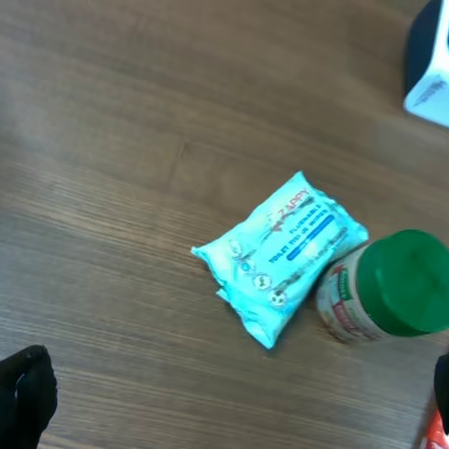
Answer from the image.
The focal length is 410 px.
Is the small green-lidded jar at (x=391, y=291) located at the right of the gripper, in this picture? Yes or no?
yes

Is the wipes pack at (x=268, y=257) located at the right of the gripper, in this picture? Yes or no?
yes

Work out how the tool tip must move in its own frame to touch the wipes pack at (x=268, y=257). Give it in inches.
right by 0.5, down by 3.0, forward by 7.0

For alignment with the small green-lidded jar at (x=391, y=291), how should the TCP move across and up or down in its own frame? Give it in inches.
right by 3.3, down by 2.7

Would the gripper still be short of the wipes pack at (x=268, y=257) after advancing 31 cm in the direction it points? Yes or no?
no

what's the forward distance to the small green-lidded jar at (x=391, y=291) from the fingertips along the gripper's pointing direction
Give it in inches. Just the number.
5.1

